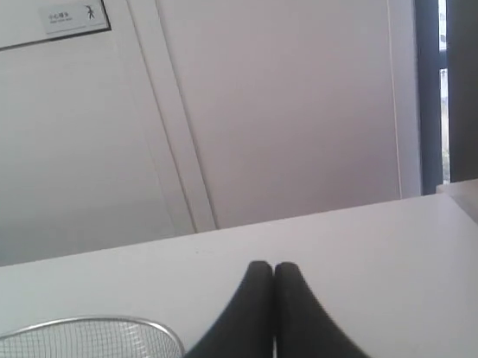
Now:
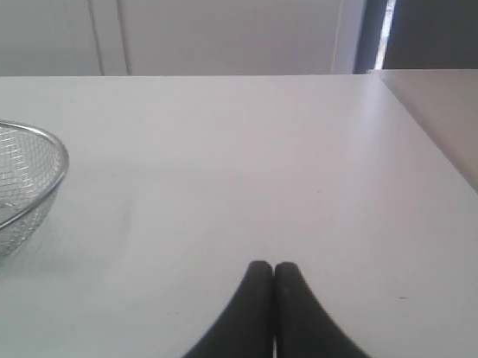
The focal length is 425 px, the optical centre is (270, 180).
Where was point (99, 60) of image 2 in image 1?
[186, 203]
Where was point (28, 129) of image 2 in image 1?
[147, 323]
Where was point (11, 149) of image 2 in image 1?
[136, 340]
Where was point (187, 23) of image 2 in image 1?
[257, 158]
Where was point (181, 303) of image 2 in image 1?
out of view
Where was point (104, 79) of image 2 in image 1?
[196, 238]
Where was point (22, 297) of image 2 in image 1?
out of view
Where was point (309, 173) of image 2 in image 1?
[399, 323]
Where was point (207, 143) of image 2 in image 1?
hidden
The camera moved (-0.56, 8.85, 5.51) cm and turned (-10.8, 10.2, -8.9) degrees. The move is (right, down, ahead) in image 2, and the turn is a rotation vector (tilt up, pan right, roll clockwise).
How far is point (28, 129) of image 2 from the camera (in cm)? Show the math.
Same point in image 1: (147, 323)
Lens distortion: small
With the camera's turn undone = (147, 323) rotated by (10.8, -10.2, 8.9) degrees = (51, 218)
Shift in y = 218 − 129 = 89 px
Pixels from centre = 218 − 180 = 38 px
Depth = (focal length × move down − pixels from centre × move ahead) ÷ shift = (425 × 8.85 − 38 × 5.51) ÷ 89 = (3761.25 − 209.38) ÷ 89 = 3551.87 ÷ 89 = 39.9 cm
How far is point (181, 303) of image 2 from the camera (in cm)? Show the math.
Same point in image 1: out of view, so can't triangulate
Estimated depth ≈ 32.1 cm
